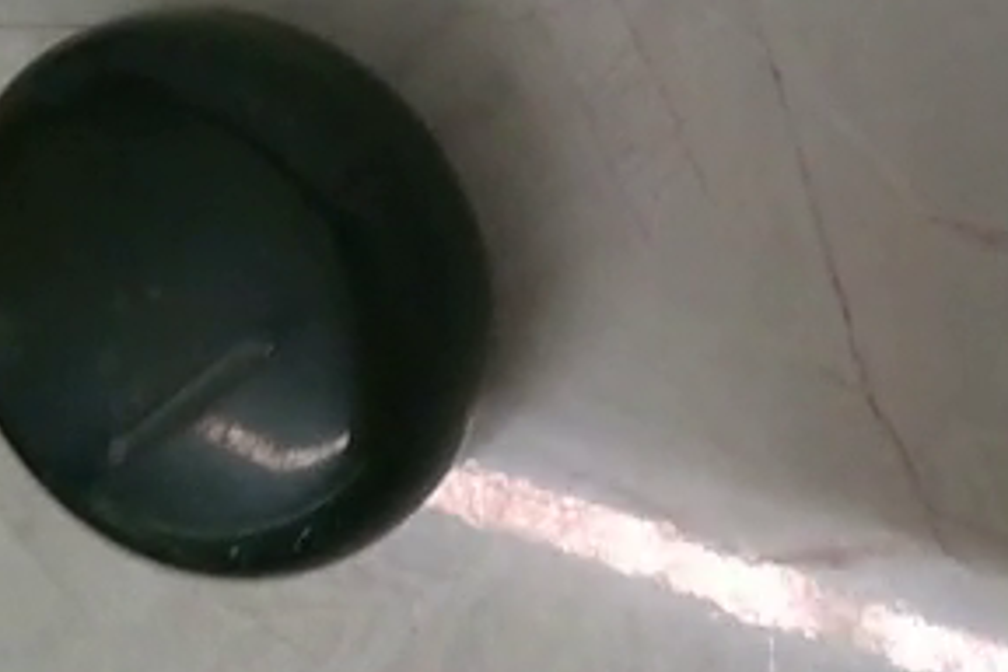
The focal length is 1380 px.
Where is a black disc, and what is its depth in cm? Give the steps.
Location: (222, 271)
Endpoints: (218, 12), (218, 572)
Size in pixels = 572 - 12 = 560 px
Real size: about 4.7 cm
Distance = focal length * real size / size in pixels = 1380 * 4.7 / 560 = 11.6 cm
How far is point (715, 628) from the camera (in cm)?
12.5
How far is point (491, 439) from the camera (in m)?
0.127
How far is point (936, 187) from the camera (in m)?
0.106
